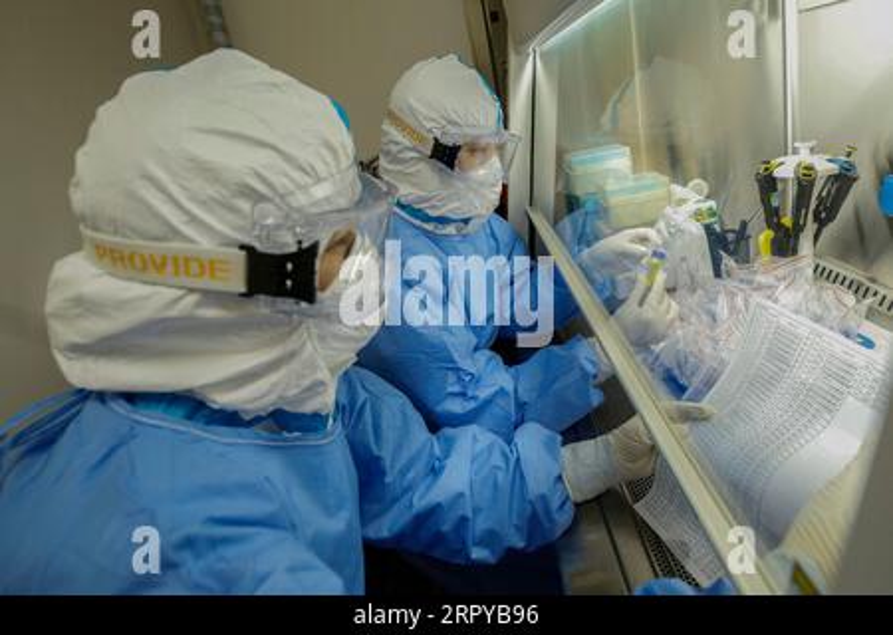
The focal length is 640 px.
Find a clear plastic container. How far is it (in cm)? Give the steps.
Position in the image: (596, 169)
Endpoints: (566, 179), (632, 155)
Apparent size = sqrt((632 - 566)^2 + (179 - 155)^2) = 70 px
True size ≈ 12.3 cm
Depth = focal length * true size / apparent size = 640 * 12.3 / 70 = 112.5 cm
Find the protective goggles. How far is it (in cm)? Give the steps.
Position in the image: (268, 251)
Endpoints: (98, 266), (383, 227)
Apparent size = sqrt((383 - 98)^2 + (266 - 227)^2) = 288 px
True size ≈ 27.4 cm
Depth = focal length * true size / apparent size = 640 * 27.4 / 288 = 60.9 cm
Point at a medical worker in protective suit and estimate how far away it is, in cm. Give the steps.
Position in the image: (463, 223)
Endpoints: (411, 68), (554, 429)
Apparent size = sqrt((554 - 411)^2 + (429 - 68)^2) = 388 px
True size ≈ 69.4 cm
Depth = focal length * true size / apparent size = 640 * 69.4 / 388 = 114.5 cm
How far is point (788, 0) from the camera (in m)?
0.834
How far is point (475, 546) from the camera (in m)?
0.796
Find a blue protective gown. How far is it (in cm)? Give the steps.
Position in the image: (465, 350)
Endpoints: (389, 239), (572, 423)
Apparent size = sqrt((572 - 389)^2 + (423 - 239)^2) = 260 px
True size ≈ 42.3 cm
Depth = focal length * true size / apparent size = 640 * 42.3 / 260 = 104.1 cm
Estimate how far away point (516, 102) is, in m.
1.473
